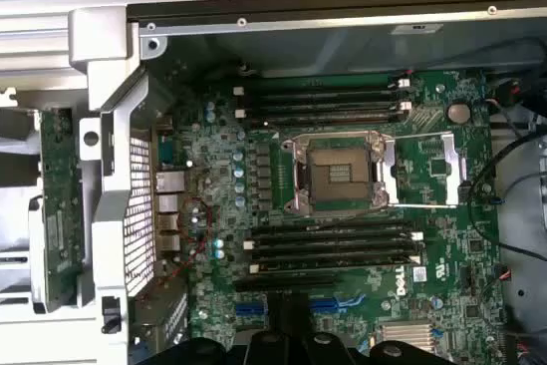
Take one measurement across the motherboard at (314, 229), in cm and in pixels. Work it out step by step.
True size ~ 26.4 cm
Endpoints: (181, 234), (470, 224)
Apparent size = sqrt((470 - 181)**2 + (234 - 224)**2) = 289 px
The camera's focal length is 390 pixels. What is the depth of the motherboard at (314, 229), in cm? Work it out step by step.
Depth = focal length * true size / apparent size = 390 * 26.4 / 289 = 35.6 cm
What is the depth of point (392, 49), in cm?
29.3
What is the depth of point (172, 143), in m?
0.360
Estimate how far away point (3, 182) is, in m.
0.315
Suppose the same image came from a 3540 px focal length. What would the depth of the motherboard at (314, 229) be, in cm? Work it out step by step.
Depth = focal length * true size / apparent size = 3540 * 26.4 / 289 = 323.4 cm
